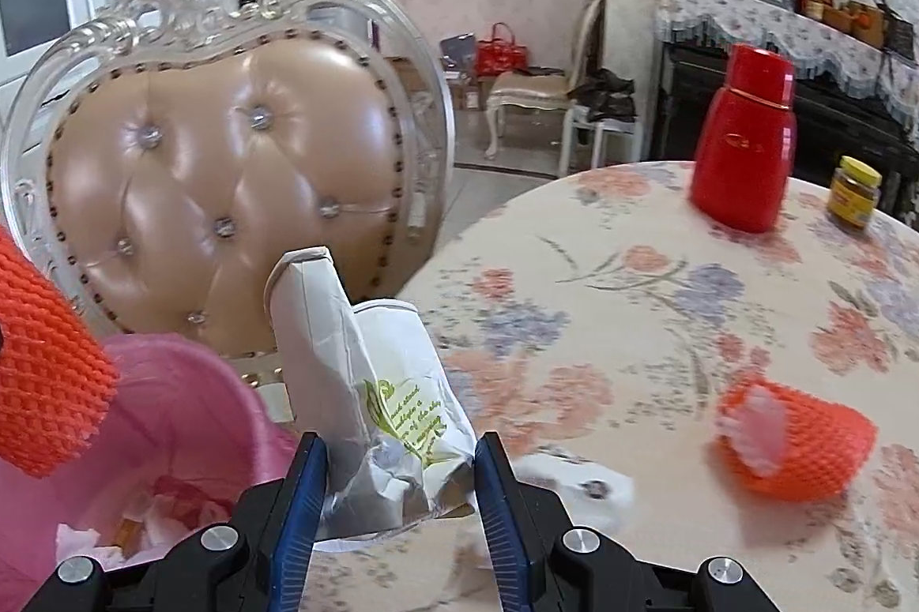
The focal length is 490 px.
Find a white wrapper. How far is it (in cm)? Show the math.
Location: (363, 372)
Edges: (292, 407), (444, 374)
Size in the image = sqrt((444 - 292)^2 + (407 - 374)^2) = 156 px
Physical size: about 4.1 cm
Depth = focal length * physical size / size in the image = 490 * 4.1 / 156 = 12.9 cm
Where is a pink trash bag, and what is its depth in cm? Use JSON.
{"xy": [187, 433], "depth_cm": 37.2}
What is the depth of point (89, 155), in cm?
44.3
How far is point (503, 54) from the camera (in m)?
3.28
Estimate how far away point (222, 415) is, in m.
0.33
